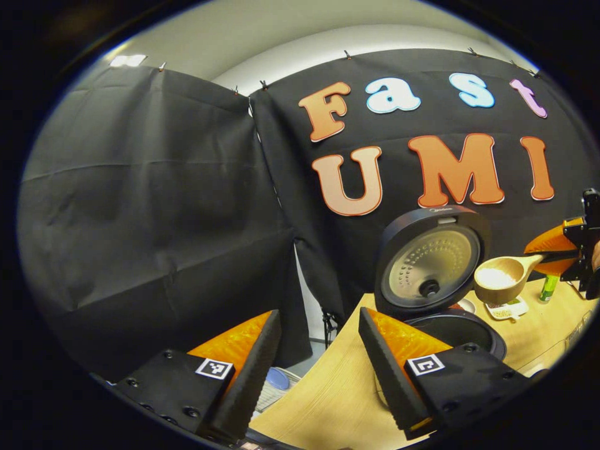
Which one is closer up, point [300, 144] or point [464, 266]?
Point [464, 266].
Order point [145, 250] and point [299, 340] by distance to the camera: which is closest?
Point [145, 250].
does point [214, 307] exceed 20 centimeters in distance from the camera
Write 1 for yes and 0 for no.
1
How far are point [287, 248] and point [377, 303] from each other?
72.6 centimeters.
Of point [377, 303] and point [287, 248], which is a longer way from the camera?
Point [287, 248].
